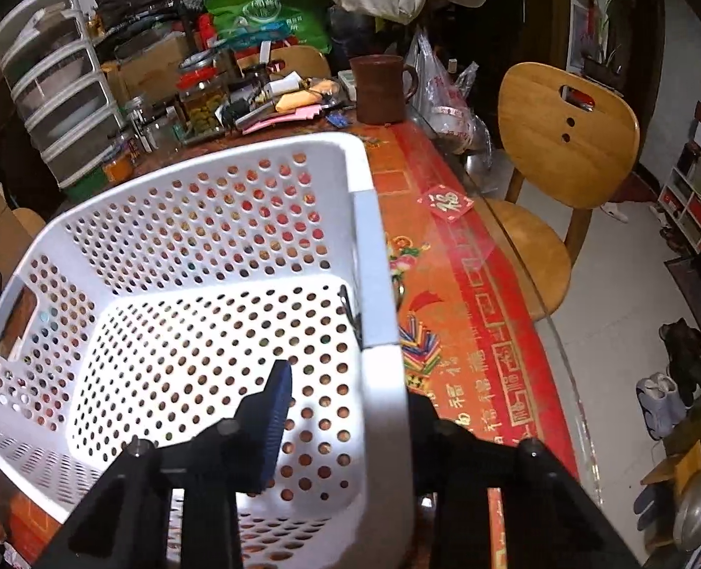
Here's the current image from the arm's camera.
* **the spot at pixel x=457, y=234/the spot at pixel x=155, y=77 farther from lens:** the spot at pixel x=155, y=77
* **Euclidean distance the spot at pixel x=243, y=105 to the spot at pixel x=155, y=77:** 604 mm
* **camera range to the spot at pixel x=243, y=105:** 485 mm
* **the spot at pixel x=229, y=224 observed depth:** 211 mm
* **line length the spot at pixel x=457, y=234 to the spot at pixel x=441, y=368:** 141 mm
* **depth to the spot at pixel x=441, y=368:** 205 mm
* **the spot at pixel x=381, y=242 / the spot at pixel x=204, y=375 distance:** 177 mm
